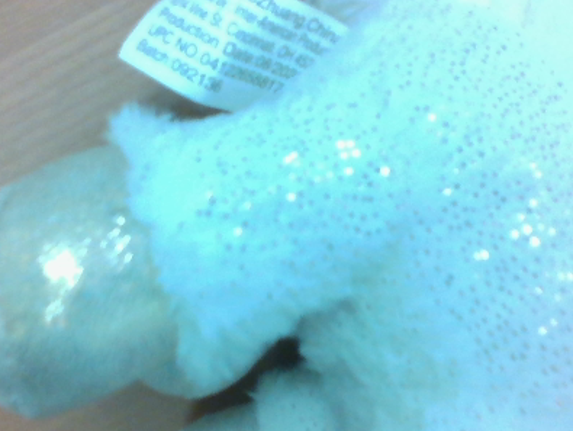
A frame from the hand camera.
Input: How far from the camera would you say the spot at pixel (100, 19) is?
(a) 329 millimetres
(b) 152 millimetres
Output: (b) 152 millimetres
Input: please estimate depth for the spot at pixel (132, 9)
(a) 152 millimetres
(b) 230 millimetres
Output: (a) 152 millimetres
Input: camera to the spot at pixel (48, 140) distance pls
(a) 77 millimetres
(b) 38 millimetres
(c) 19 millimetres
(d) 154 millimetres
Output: (d) 154 millimetres
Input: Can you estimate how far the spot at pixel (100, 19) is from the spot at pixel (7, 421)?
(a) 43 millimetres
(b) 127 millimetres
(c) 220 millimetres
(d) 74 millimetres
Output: (d) 74 millimetres
